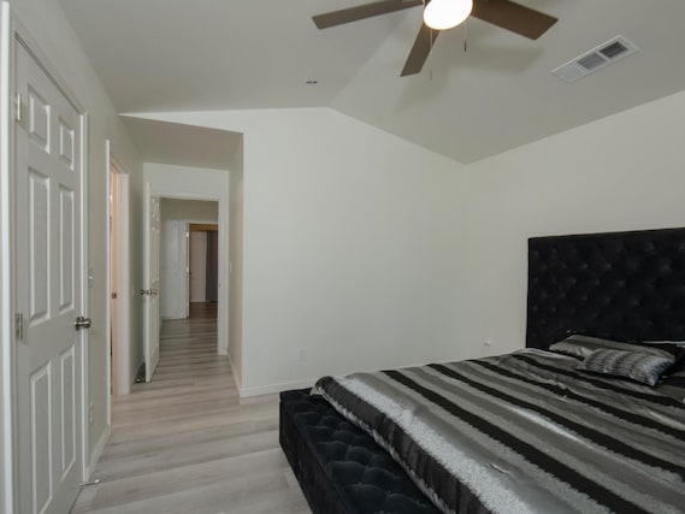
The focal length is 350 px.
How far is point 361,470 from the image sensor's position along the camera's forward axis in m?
1.48

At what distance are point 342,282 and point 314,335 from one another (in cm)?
60

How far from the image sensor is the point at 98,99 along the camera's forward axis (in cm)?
231

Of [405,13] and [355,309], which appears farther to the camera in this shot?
[355,309]

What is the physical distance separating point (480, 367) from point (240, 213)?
252 cm

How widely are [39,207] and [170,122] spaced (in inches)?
72.6

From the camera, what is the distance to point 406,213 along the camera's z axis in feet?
12.7

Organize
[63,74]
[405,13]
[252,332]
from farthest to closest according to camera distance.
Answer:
[252,332] → [405,13] → [63,74]

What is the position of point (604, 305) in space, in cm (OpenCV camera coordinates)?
(197, 36, 260)

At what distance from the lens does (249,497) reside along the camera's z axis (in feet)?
6.25

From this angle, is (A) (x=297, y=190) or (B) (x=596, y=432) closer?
(B) (x=596, y=432)

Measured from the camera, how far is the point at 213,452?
2.35m

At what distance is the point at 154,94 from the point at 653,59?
3298mm

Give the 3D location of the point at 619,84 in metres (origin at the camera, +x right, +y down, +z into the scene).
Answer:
(1.84, -1.14, 2.29)

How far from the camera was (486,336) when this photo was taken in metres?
3.78

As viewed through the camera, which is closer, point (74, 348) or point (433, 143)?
point (74, 348)

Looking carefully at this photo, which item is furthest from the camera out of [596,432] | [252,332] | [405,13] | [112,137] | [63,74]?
[252,332]

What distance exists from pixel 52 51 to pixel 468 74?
2441 millimetres

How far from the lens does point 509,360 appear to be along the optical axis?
2473 millimetres

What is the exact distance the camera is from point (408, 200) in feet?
12.7

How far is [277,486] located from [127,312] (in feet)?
7.41

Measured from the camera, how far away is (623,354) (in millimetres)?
2134

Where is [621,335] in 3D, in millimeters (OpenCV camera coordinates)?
(2012, 563, 2487)
